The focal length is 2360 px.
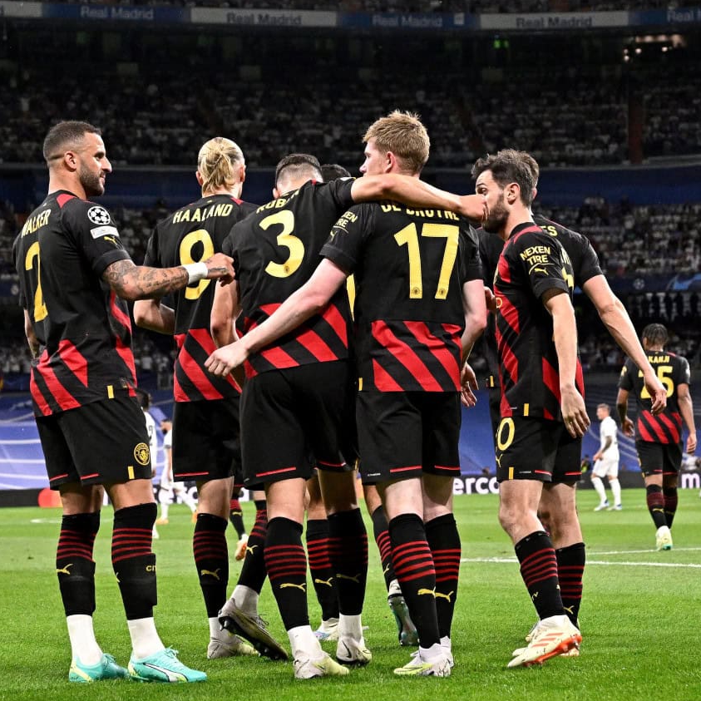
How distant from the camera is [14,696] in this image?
33.4 ft

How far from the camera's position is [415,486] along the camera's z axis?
10.7 meters

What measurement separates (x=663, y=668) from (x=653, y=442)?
57.6ft

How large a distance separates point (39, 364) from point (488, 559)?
549 inches

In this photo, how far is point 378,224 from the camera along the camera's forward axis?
11009mm

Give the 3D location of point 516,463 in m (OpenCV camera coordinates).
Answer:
(0.83, 0.56, 11.79)

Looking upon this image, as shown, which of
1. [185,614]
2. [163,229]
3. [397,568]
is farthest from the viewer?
[185,614]

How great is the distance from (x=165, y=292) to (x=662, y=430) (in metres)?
17.8

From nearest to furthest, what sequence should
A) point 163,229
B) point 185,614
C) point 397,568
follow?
point 397,568
point 163,229
point 185,614

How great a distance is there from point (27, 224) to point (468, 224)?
2.20 metres

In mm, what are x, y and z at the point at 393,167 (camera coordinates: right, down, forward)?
(206, -871, 11259)

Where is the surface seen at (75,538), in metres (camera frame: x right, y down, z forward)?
(-1.33, 0.91, 11.42)

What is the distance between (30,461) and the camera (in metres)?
69.7

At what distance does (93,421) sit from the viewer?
1089 centimetres

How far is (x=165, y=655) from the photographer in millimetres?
10786

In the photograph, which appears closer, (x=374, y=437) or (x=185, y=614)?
(x=374, y=437)

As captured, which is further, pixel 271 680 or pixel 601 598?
pixel 601 598

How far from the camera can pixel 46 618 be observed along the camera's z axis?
1657cm

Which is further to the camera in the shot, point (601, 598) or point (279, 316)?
point (601, 598)

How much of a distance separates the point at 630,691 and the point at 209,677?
235 centimetres

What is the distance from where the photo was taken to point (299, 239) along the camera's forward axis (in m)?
11.5

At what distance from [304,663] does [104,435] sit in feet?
4.76

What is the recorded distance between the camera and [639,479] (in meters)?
70.1
